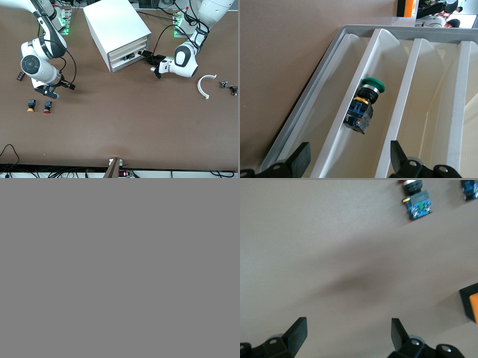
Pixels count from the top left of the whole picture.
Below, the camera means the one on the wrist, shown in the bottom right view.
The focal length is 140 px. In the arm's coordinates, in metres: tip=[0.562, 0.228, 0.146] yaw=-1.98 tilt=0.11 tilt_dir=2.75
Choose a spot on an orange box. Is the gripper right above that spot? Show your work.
Orange box: pixel (471, 304)
Spot straight below the gripper: (354, 281)
Gap right in the picture ~ 0.245 m
Gap up in the picture ~ -0.047 m
Picture right, in the arm's axes = (cos(yaw), sin(yaw)) = (cos(-1.98), sin(-1.98)) = (-0.398, -0.917)
Picture up, in the arm's axes = (-sin(yaw), cos(yaw)) = (0.917, -0.398)
Move = gap right * picture right + gap up * picture up = 0.245 * (-0.398, -0.917) + (-0.047) * (0.917, -0.398) = (-0.141, -0.206) m
New position = tip + move = (0.562, 0.228) + (-0.141, -0.206) = (0.421, 0.022) m
Distance to move = sqrt((-0.141)**2 + (-0.206)**2) = 0.250 m
Lined up (within 0.02 m)? 0.250 >= 0.02, so no
